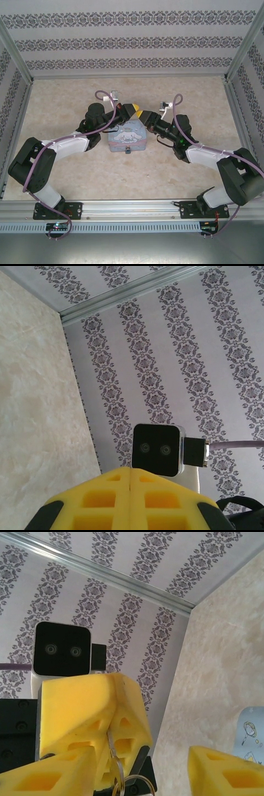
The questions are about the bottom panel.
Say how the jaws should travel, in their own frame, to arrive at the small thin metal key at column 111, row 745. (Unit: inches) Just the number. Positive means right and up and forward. (-0.5, +0.1, +0.1)
